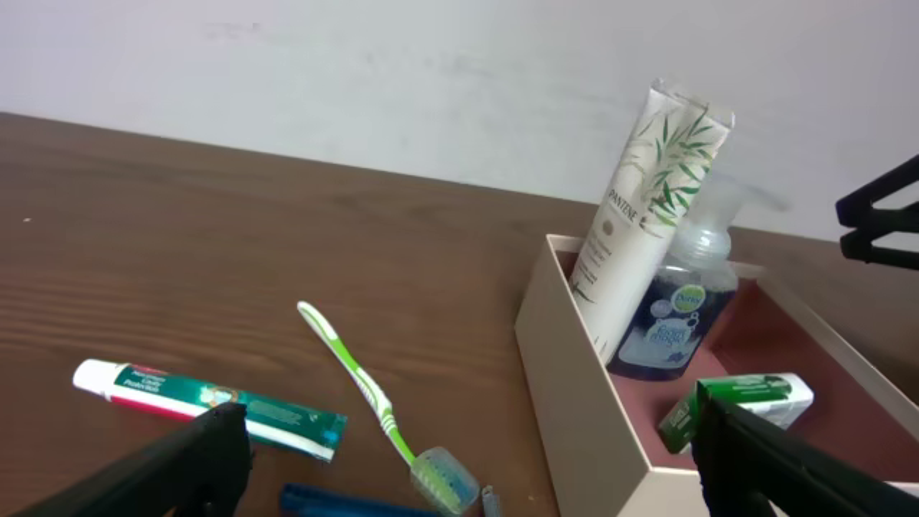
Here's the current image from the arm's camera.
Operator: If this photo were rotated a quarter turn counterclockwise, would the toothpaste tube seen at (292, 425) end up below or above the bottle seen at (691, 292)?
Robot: below
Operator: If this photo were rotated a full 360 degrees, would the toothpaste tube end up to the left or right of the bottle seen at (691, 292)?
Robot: left
